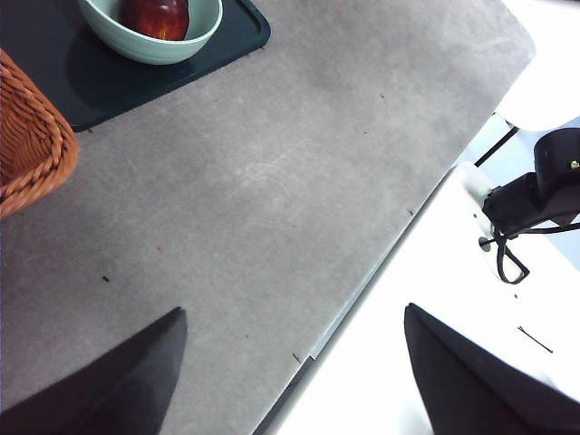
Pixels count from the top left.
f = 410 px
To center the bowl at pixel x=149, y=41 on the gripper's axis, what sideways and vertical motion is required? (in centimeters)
11.8 to the left; 8.8 up
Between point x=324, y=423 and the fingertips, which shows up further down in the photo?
point x=324, y=423
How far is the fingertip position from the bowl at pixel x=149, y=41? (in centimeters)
29.3
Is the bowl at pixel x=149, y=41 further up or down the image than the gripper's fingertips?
up
